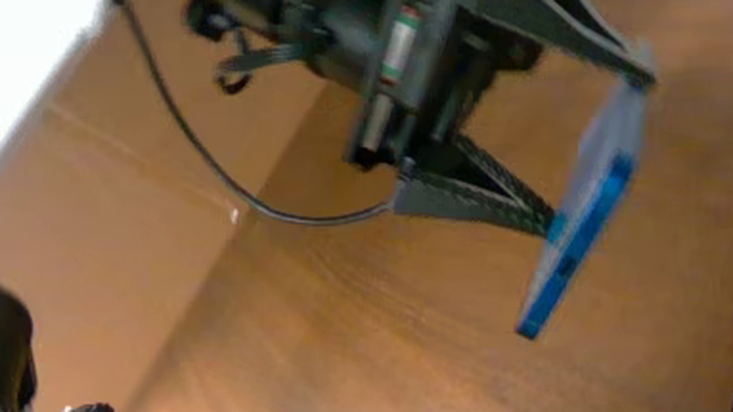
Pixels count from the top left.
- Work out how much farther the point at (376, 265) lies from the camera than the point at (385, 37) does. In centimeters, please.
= 37.9
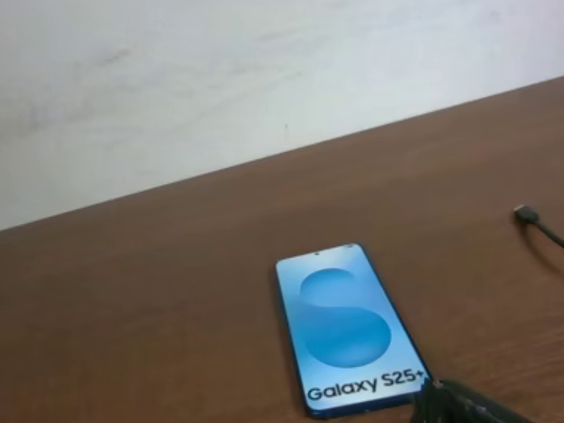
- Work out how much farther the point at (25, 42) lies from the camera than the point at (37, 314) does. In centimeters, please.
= 9.7
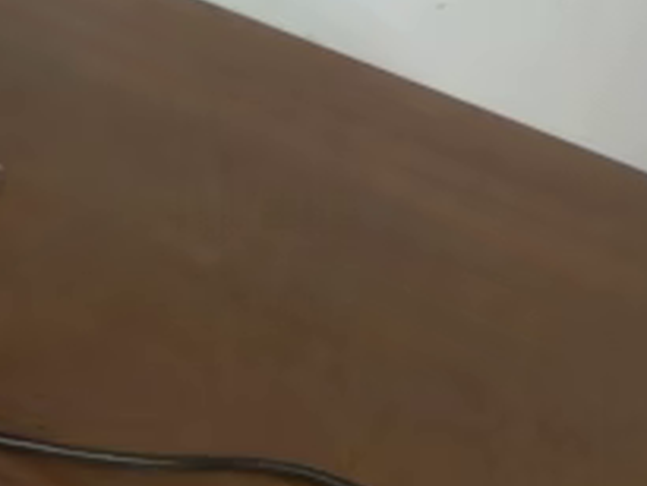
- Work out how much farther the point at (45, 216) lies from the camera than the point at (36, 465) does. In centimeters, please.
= 10.2
